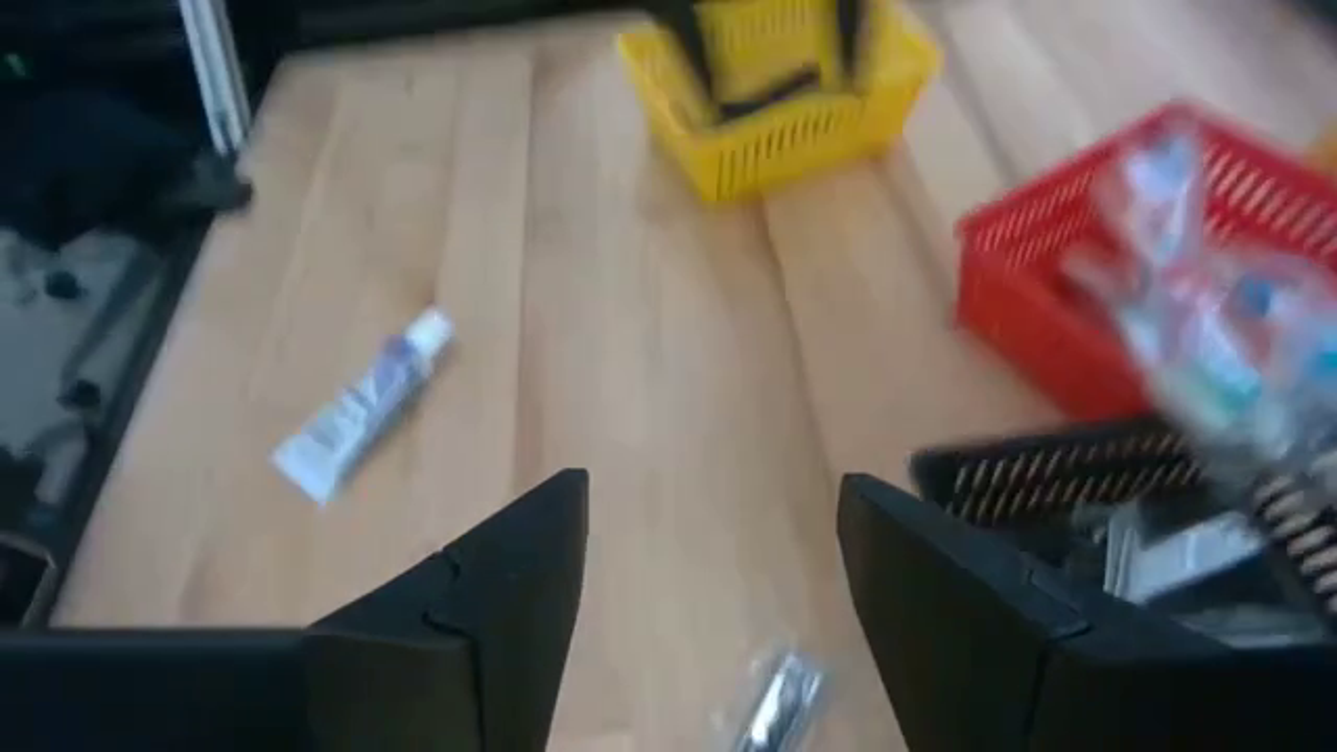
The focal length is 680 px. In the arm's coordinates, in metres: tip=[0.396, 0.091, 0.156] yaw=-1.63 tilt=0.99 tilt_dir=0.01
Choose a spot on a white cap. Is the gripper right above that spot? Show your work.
White cap: pixel (429, 333)
Going straight down, the gripper lands at: (737, 702)
Gap right in the picture ≈ -0.139 m
Gap up in the picture ≈ 0.163 m
Picture right, in the arm's axes = (cos(yaw), sin(yaw)) = (cos(-1.63), sin(-1.63)) = (-0.059, -0.998)
Picture up, in the arm's axes = (-sin(yaw), cos(yaw)) = (0.998, -0.059)
Move = gap right · picture right + gap up · picture up = -0.139 · (-0.059, -0.998) + 0.163 · (0.998, -0.059) = (0.171, 0.129) m
Goal = tip + move = (0.396, 0.091) + (0.171, 0.129) = (0.567, 0.220) m
Distance to move = √(0.171² + 0.129²) = 0.214 m
Lined up (within 0.02 m)? 0.214 ≥ 0.02, so no
